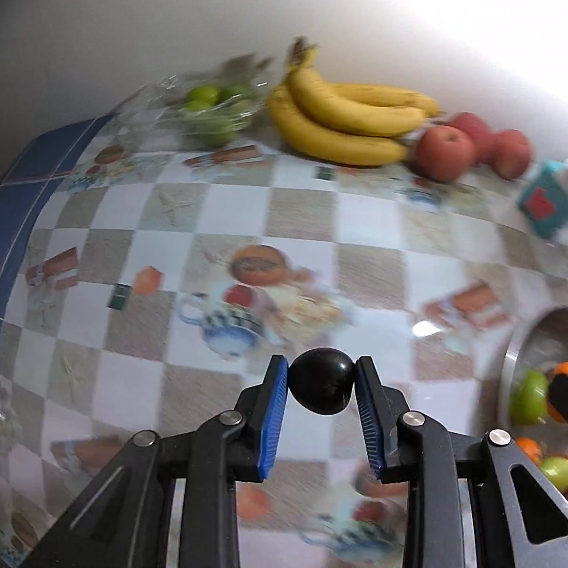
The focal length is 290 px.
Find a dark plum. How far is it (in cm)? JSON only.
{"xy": [323, 387], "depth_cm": 11.1}
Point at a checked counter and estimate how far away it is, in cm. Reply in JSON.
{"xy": [237, 210], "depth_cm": 27.1}
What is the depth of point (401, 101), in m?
0.30
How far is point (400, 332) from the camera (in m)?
0.24
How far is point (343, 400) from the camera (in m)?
0.11
